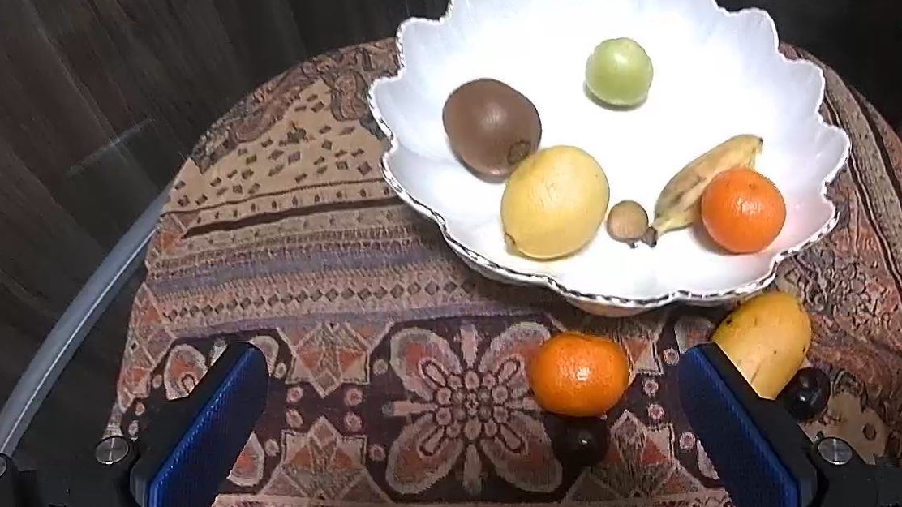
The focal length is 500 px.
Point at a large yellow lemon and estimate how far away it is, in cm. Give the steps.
Location: (557, 192)
Edge pixels: (554, 146), (554, 258)
Apparent size = 258 - 146 = 112 px
Actual size ≈ 5.7 cm
Distance from the camera = focal length · actual size / apparent size = 500 · 5.7 / 112 = 25.4 cm
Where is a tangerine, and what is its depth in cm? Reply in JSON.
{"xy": [742, 207], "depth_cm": 23.0}
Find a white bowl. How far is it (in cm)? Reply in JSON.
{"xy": [723, 79], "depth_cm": 32.1}
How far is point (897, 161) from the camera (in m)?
0.29
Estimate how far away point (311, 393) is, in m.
0.24
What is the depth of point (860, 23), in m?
0.36
